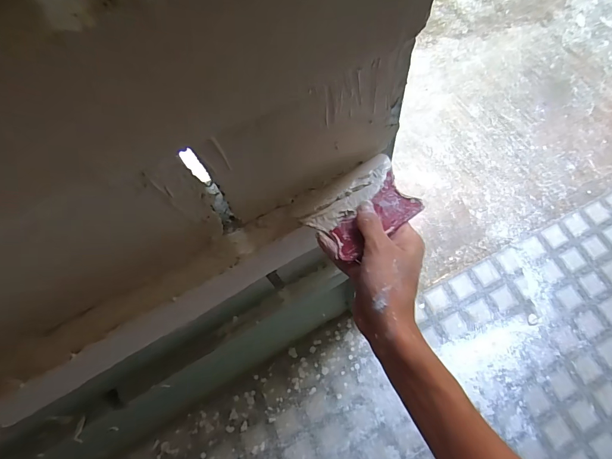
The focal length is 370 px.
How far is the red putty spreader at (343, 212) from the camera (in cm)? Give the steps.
Edges: (304, 224), (389, 158)
Physical size ≈ 11.0 cm
Size in the image = √((389 - 304)² + (224 - 158)²) = 108 px
Distance = focal length × physical size / size in the image = 370 × 11.0 / 108 = 37.7 cm
